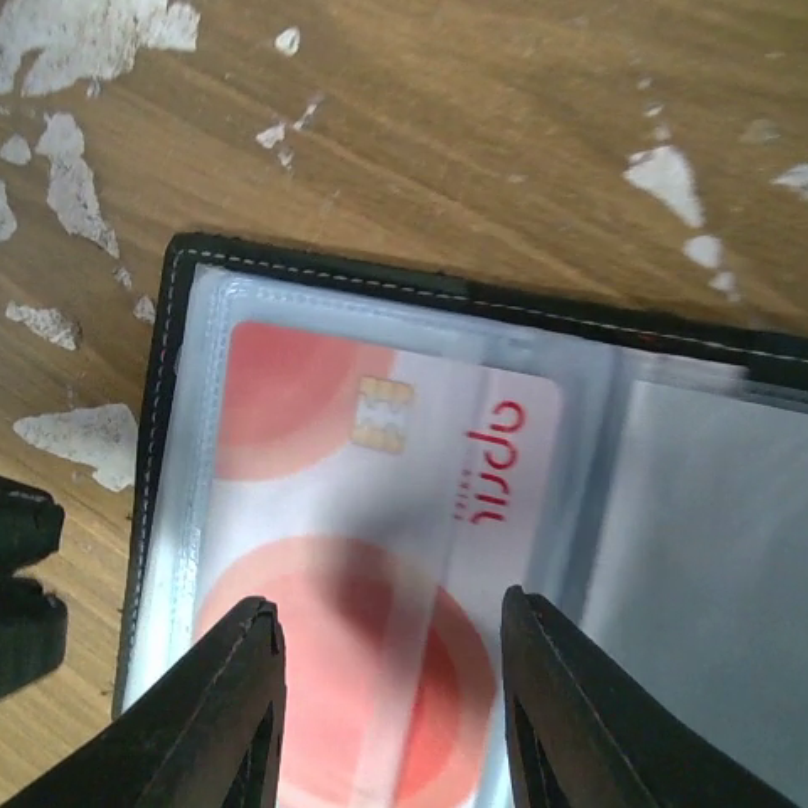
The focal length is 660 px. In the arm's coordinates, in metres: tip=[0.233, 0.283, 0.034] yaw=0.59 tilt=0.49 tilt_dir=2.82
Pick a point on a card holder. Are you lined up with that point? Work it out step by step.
Card holder: at (381, 446)
Where the gripper would land: (412, 607)
Gap right in the image ≈ -0.004 m
Gap up in the image ≈ 0.026 m
Image right, in the arm's axes = (cos(yaw), sin(yaw)) = (cos(0.59), sin(0.59)) = (0.831, 0.556)
Image up, in the arm's axes = (-sin(yaw), cos(yaw)) = (-0.556, 0.831)
Move = gap right × image right + gap up × image up = -0.004 × (0.831, 0.556) + 0.026 × (-0.556, 0.831) = (-0.018, 0.019) m
New position = tip + move = (0.233, 0.283) + (-0.018, 0.019) = (0.215, 0.302) m
Distance to move = √((-0.018)² + 0.019²) = 0.026 m
Lined up (within 0.02 m)? 0.026 ≥ 0.02, so no
